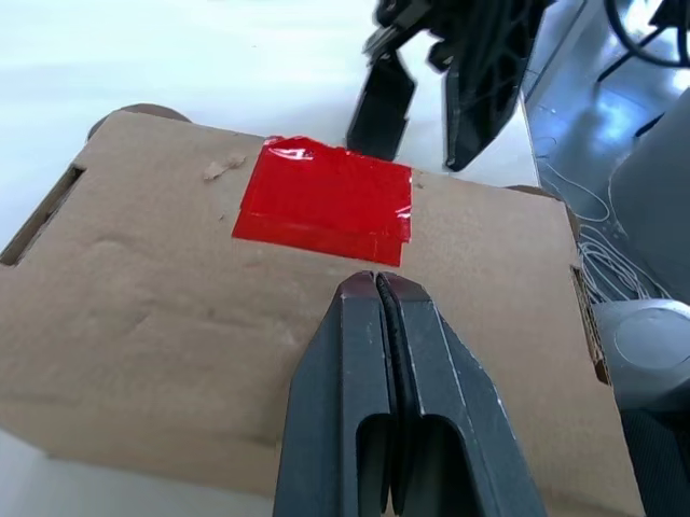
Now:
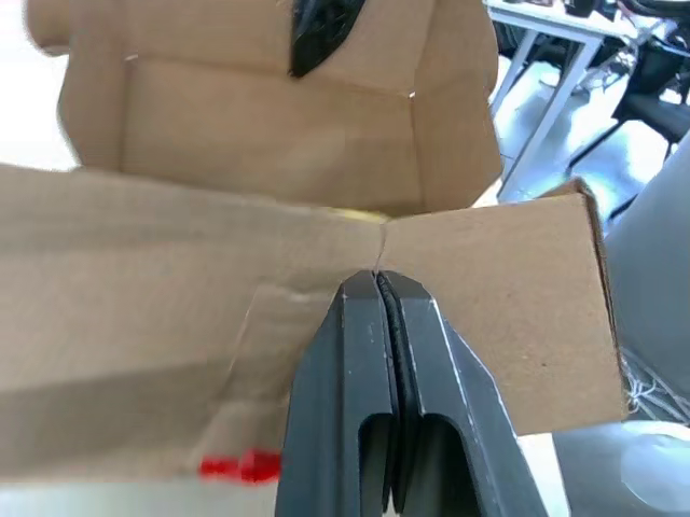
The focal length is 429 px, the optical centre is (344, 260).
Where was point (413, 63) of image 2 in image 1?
out of view
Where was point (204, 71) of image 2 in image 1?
out of view
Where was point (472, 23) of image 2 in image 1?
out of view
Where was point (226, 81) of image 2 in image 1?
out of view
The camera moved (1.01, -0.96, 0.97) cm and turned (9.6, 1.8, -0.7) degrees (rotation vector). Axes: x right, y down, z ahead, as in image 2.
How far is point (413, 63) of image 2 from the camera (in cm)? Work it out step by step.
Same point in image 1: out of view, so can't triangulate
Depth by eye ≈ 26.2 cm
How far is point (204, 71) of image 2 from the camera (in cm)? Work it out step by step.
Same point in image 1: out of view, so can't triangulate
Depth by eye ≈ 24.3 cm
